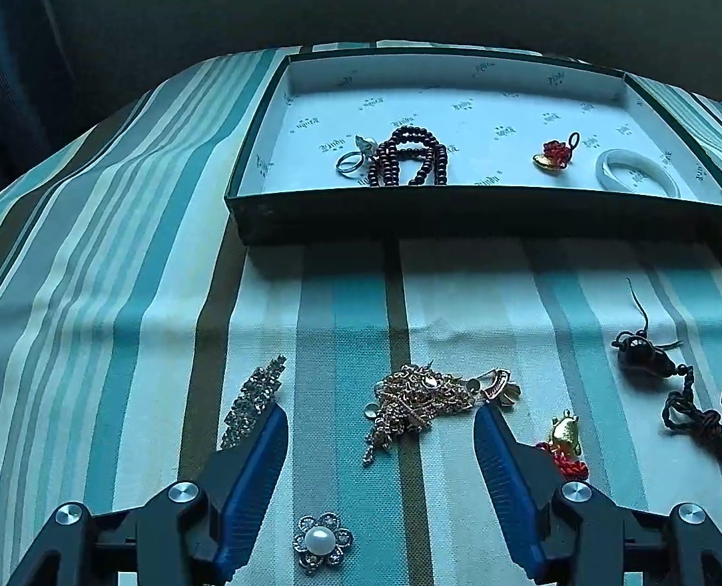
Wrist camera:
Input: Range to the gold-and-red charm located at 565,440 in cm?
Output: 14 cm
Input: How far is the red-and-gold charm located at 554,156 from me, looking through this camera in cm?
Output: 24 cm
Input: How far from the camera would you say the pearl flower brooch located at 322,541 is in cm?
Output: 12 cm
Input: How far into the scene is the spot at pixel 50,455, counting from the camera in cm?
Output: 15 cm
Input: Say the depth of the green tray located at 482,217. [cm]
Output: 20 cm
